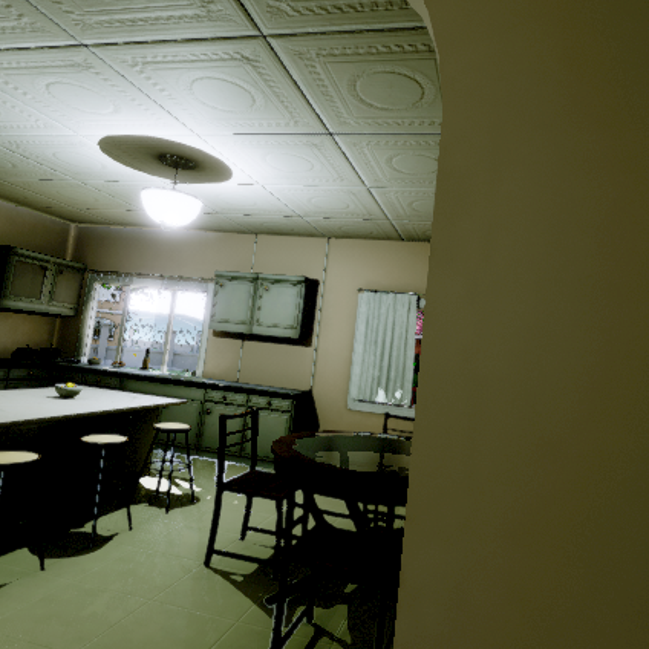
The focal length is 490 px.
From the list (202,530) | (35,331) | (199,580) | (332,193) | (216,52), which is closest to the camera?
(216,52)

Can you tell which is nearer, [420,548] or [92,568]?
[420,548]

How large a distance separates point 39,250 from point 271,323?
3.52 metres

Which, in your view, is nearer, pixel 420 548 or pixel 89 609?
pixel 420 548

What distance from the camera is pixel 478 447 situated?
2.85 feet

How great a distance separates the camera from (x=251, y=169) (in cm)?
409

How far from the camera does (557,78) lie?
869 millimetres

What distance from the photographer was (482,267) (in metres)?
0.89

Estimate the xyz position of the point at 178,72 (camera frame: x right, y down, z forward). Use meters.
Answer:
(-0.78, -1.38, 2.72)

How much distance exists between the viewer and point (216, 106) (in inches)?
120

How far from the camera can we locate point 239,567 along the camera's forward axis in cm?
320

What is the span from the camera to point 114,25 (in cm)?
237

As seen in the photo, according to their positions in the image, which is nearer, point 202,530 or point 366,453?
point 202,530

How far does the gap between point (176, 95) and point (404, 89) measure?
4.56 feet

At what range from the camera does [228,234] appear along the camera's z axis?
6.73 meters

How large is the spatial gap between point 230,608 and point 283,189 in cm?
326

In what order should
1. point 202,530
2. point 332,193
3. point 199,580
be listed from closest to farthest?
point 199,580 < point 202,530 < point 332,193

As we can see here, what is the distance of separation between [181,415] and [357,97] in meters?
4.53

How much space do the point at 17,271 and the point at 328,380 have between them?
4.30 meters

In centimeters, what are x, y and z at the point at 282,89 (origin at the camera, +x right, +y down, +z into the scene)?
(-22, -132, 272)

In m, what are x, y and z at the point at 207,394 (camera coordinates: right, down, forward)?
(-1.33, 0.80, 6.01)

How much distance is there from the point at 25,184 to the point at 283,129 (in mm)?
3715

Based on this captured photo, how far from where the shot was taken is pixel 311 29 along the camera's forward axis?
2153 mm
